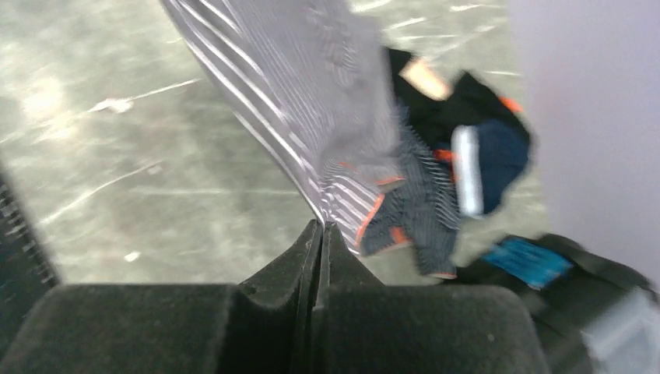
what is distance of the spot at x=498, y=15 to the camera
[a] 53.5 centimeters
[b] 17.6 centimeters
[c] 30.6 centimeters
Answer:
[a] 53.5 centimeters
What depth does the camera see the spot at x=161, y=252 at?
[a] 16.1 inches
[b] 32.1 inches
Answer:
[a] 16.1 inches
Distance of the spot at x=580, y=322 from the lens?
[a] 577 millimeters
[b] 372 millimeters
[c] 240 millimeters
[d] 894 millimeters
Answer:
[b] 372 millimeters
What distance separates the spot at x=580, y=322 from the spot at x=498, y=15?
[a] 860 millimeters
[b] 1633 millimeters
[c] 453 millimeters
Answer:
[c] 453 millimeters
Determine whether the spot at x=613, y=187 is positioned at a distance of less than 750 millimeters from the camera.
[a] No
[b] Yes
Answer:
[b] Yes
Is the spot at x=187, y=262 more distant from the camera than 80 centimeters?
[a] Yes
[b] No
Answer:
[b] No
